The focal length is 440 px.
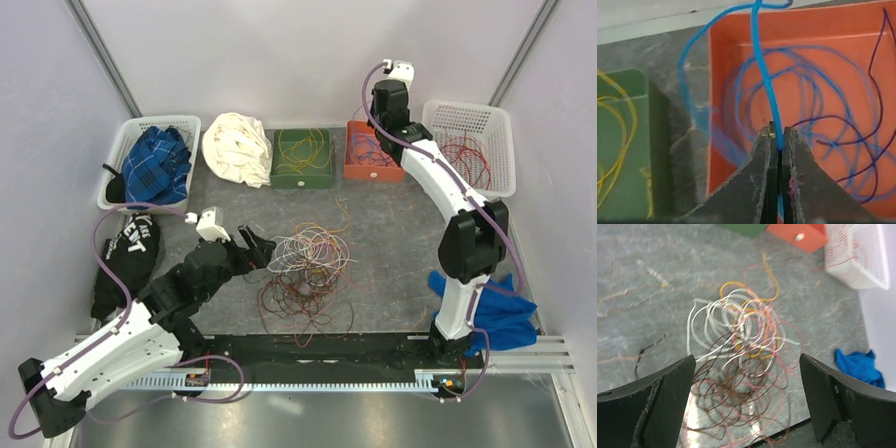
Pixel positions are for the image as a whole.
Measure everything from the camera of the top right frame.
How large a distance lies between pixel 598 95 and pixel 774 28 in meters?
0.18

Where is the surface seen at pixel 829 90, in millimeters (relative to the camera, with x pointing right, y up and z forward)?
(80, 20, 419)

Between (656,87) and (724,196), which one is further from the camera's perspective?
(656,87)

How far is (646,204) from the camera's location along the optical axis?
0.41 meters

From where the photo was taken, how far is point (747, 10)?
475mm

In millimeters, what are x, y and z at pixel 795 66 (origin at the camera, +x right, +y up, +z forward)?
(49, 45, 431)

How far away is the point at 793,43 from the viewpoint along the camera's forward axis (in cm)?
43.7

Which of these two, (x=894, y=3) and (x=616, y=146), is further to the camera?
(x=616, y=146)

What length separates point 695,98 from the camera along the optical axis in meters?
0.44

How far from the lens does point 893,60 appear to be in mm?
416

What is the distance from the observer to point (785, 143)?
129mm

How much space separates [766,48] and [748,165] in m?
0.34

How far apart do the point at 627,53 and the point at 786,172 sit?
0.40 m

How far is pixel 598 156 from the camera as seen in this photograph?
0.44 meters

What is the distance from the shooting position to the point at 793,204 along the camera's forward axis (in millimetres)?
86

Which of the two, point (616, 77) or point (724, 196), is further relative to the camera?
point (616, 77)

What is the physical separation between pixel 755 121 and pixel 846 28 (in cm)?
12.6
